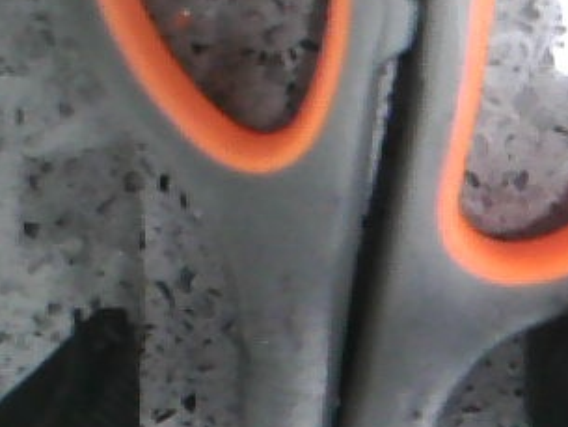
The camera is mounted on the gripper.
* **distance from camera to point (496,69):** 11.5cm.
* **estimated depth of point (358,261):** 11.8cm.
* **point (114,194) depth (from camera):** 12.6cm.
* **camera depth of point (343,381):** 12.2cm.
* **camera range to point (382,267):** 11.5cm.
